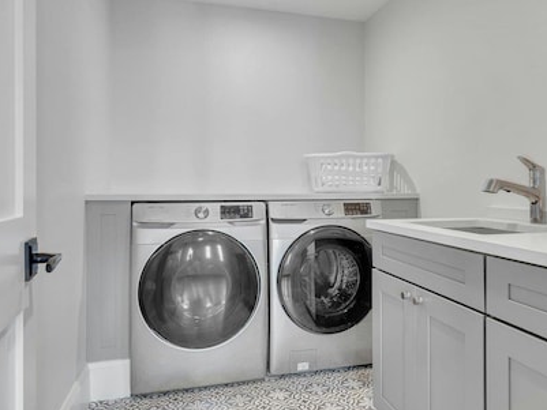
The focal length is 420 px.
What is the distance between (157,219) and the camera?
223 centimetres

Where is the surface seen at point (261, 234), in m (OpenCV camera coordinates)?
(-0.06, 0.17, 2.35)

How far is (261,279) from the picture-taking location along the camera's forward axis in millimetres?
2334

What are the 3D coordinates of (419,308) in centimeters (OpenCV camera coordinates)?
(51, 36, 142)

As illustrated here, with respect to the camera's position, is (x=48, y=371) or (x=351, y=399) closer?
(x=48, y=371)

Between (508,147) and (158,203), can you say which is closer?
(508,147)

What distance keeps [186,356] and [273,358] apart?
0.48 m

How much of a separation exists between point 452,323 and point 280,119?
220 centimetres

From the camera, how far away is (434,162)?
93.9 inches

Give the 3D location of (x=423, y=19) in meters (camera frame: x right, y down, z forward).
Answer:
(0.90, -1.11, 2.46)

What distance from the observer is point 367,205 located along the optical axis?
2.49 meters

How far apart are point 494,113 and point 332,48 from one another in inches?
64.2

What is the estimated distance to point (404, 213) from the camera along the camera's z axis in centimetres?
255

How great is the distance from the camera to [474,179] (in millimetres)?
2053

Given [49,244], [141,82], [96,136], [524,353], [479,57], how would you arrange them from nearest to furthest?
1. [524,353]
2. [49,244]
3. [479,57]
4. [96,136]
5. [141,82]

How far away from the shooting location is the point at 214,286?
7.55 ft

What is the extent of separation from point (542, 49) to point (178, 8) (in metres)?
2.33

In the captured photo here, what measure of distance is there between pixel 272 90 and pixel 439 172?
4.62ft

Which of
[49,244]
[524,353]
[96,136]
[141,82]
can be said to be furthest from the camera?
[141,82]

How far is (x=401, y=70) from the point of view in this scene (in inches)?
107

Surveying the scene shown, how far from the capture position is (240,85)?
3074mm

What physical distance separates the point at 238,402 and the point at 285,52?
7.81ft

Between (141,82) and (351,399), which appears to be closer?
(351,399)
